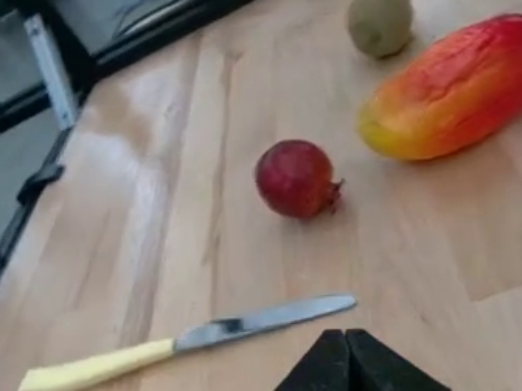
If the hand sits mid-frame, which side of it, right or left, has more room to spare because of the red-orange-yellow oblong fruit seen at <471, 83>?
left
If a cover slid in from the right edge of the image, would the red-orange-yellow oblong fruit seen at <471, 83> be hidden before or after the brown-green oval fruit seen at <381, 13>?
before
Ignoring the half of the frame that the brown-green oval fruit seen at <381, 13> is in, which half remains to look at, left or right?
left
